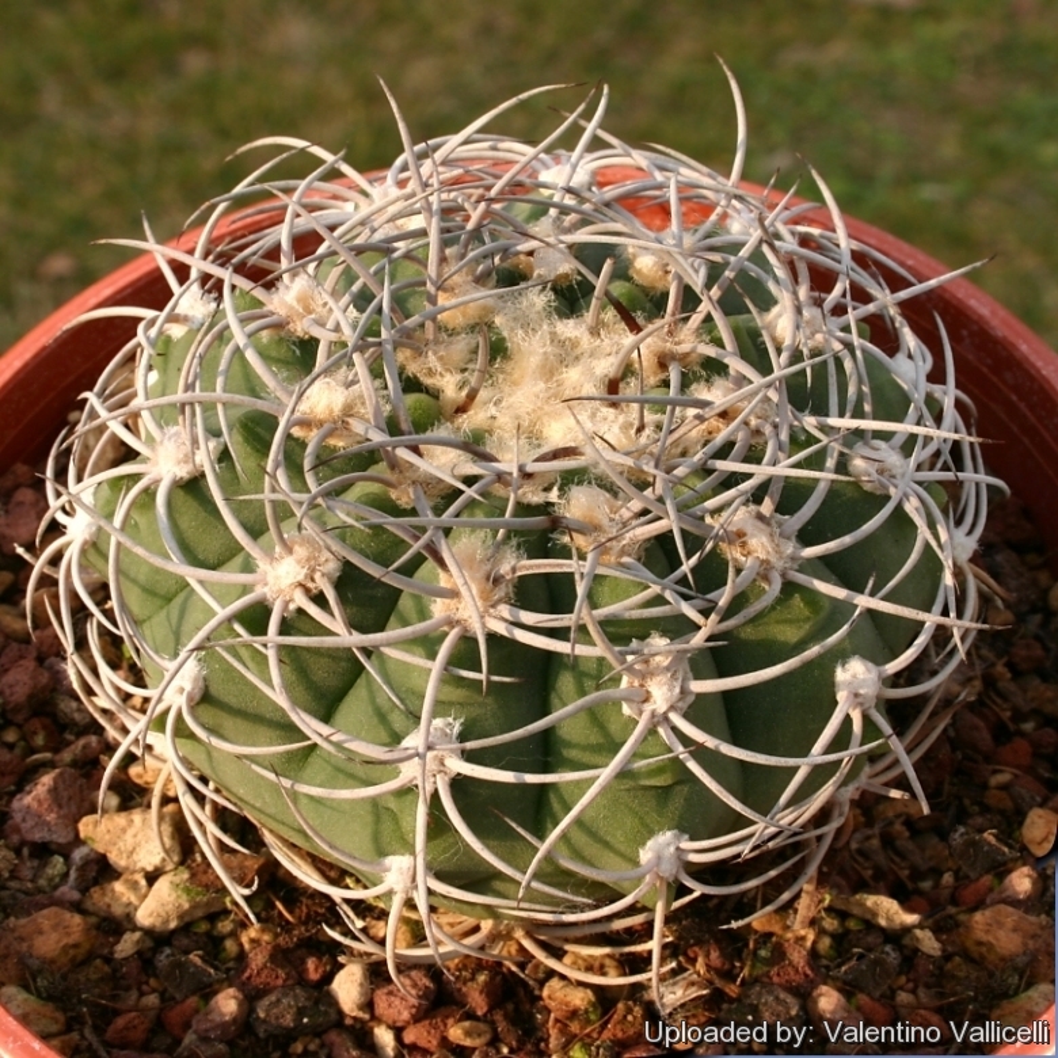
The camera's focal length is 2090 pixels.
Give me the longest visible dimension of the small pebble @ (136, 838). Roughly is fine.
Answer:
1 cm
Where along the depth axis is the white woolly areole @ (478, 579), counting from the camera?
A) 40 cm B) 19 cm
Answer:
B
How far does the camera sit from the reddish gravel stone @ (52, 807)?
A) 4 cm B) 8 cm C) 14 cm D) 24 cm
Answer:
D
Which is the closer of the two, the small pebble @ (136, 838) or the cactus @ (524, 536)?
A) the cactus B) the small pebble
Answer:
A
